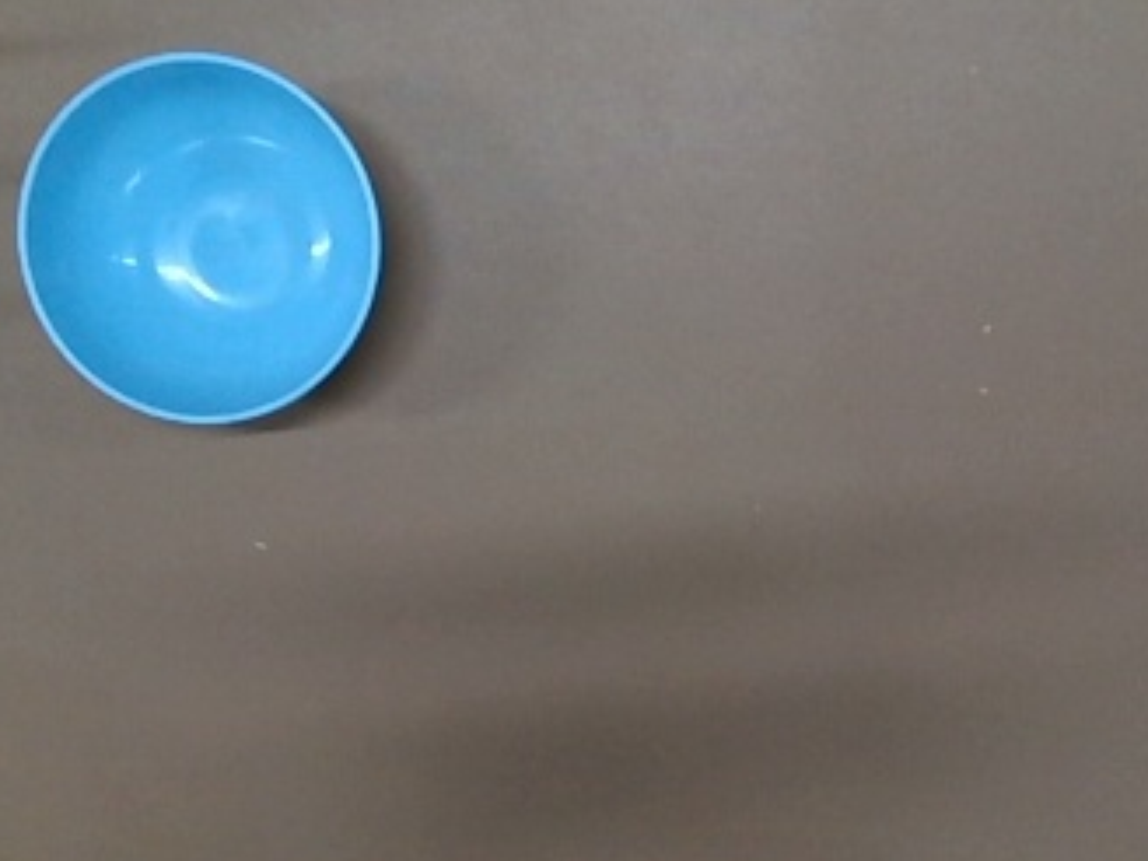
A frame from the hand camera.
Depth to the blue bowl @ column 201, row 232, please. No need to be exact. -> Looks like 0.53 meters.
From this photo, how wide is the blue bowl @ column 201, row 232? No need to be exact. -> I'd estimate 0.13 meters.
